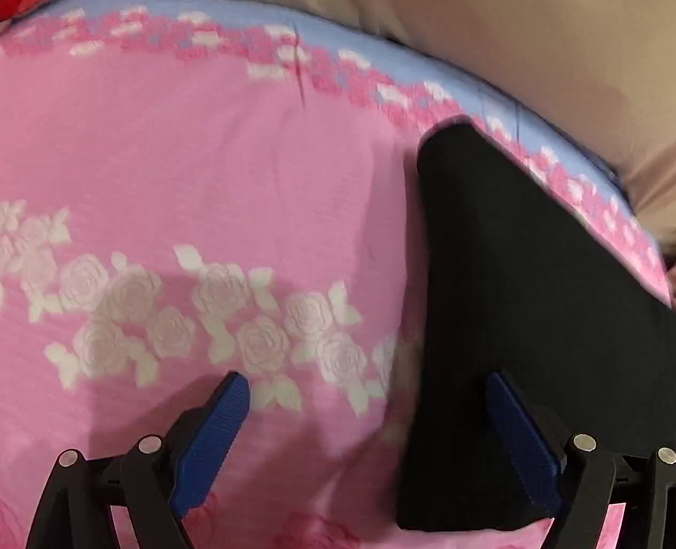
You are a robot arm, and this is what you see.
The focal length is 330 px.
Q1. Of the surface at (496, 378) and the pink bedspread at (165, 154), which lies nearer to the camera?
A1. surface at (496, 378)

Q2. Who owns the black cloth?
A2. Can't tell from the photo.

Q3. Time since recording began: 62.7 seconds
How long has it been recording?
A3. It has been recording for 62.7 seconds.

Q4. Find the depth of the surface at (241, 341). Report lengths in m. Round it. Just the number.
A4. 0.12

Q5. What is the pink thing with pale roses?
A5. It looks like a bedspread or bed sheet.

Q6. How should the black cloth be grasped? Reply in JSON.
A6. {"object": "black cloth", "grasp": "pinch a folded edge", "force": "gentle", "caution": "avoid catching the fabric underneath"}

